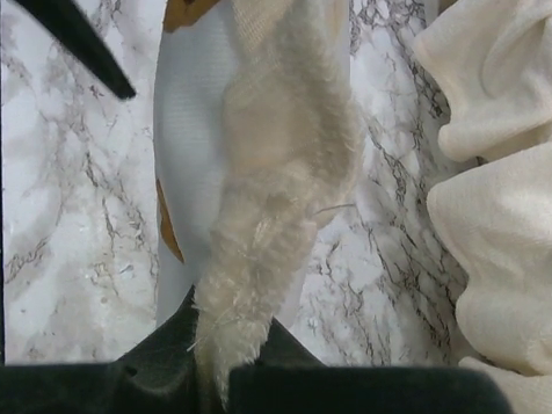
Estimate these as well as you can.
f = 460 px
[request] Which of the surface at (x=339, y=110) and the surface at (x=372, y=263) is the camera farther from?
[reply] the surface at (x=372, y=263)
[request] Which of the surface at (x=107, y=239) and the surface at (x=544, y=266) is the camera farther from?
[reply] the surface at (x=107, y=239)
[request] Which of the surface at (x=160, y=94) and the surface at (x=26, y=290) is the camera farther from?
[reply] the surface at (x=26, y=290)
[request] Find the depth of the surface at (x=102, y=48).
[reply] around 10.6 centimeters
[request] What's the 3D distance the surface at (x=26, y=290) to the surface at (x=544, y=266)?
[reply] around 32.3 centimeters
